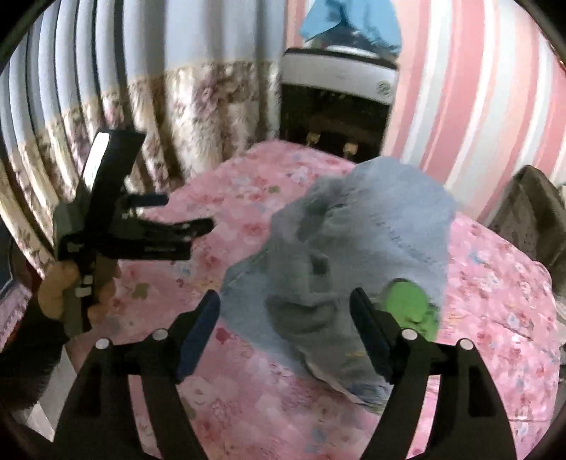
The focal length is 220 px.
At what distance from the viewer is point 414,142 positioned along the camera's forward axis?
76.8cm

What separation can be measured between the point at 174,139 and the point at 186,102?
128 mm

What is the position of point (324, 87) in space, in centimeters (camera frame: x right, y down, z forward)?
(12.5, -44.3, 55.0)

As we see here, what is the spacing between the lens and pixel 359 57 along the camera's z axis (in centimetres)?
48.6

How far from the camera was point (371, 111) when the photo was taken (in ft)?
1.740

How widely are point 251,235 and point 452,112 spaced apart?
2.973ft

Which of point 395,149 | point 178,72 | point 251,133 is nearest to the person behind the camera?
point 178,72

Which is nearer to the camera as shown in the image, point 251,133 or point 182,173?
point 182,173

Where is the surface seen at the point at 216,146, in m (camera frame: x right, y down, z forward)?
(-0.198, -0.254, 0.586)

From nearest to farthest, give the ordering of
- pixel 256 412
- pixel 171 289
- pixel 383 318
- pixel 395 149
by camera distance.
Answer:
pixel 383 318
pixel 256 412
pixel 171 289
pixel 395 149

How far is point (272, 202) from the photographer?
0.447 metres

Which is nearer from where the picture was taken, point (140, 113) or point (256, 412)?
point (256, 412)

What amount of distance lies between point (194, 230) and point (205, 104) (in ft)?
1.472

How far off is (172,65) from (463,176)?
116.0 cm

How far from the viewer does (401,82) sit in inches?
24.85

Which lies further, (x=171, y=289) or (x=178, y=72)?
(x=178, y=72)

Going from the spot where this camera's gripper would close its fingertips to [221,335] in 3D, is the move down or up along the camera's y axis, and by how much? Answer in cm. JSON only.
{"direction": "down", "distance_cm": 9.5}

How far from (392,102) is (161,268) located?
0.692 meters

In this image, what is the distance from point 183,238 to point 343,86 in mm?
604

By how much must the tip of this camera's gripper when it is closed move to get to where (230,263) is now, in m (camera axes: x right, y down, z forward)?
(-0.085, 0.013, 0.205)

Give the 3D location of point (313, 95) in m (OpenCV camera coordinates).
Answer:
(0.094, -0.433, 0.589)

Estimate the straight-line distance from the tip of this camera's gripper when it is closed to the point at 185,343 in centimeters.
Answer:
7.2

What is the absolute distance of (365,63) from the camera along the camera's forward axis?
44.7 cm

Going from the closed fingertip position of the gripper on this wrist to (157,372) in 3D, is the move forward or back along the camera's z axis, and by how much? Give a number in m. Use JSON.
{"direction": "back", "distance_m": 0.080}

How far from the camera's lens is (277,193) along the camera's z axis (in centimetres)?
47.1

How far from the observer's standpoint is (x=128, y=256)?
17.1cm

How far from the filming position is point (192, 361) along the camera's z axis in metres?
0.070
